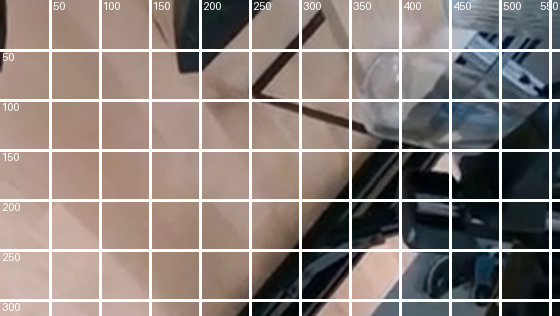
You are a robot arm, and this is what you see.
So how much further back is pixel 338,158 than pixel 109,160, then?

19.7 cm

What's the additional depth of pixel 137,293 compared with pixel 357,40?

12.6 cm

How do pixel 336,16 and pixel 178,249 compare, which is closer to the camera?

pixel 336,16

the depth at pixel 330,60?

63.1 cm

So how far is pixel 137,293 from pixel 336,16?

29.2 cm

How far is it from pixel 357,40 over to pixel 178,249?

25.3 cm

